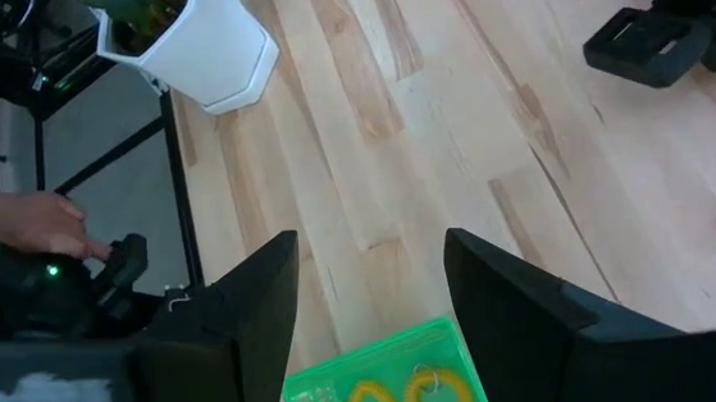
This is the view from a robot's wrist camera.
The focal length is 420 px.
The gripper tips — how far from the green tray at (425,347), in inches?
Approx. 10.5in.
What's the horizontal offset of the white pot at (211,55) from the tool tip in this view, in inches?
Left: 5.5in.
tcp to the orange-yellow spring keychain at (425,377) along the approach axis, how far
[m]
Approx. 0.165m.
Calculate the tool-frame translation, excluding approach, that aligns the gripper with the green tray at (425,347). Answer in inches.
Right: 2.4in, then down: 7.6in.
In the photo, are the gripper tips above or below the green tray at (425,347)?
Above.
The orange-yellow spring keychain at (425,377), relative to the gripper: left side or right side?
Right.
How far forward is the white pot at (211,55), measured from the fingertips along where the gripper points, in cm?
Approx. 33.8cm.
